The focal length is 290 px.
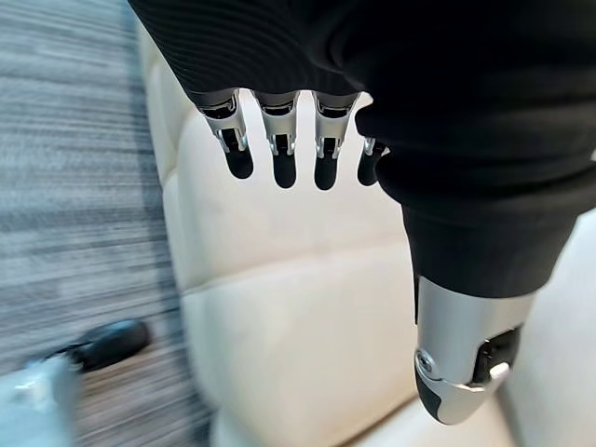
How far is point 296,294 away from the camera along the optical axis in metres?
0.267

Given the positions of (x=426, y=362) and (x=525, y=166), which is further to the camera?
(x=426, y=362)

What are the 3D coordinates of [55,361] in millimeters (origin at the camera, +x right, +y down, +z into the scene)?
(-389, 189, 452)

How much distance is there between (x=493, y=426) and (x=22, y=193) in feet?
2.734

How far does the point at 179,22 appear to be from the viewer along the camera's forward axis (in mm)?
65

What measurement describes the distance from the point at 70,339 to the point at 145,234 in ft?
0.710

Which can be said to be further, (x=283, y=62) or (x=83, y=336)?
(x=83, y=336)

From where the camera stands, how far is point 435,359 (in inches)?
3.04

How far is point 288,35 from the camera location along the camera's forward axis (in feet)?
0.216

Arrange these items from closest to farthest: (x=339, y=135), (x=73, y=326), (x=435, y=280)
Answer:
1. (x=435, y=280)
2. (x=339, y=135)
3. (x=73, y=326)

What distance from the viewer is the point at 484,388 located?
7.7cm

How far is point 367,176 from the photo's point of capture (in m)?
0.151

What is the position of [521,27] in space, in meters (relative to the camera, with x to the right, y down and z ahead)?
(0.028, -0.027, 0.037)

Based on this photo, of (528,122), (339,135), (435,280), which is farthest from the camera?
(339,135)

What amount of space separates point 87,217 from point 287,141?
0.555 metres

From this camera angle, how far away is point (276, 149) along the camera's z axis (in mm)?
162

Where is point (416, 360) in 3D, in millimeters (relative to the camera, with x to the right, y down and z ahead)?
(33, 36, 88)

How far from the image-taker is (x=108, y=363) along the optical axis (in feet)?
1.665

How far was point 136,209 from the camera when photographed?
589 millimetres

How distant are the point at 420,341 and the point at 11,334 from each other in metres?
0.620

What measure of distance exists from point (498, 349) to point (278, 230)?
8.55 inches

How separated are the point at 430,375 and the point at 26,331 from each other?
0.616m
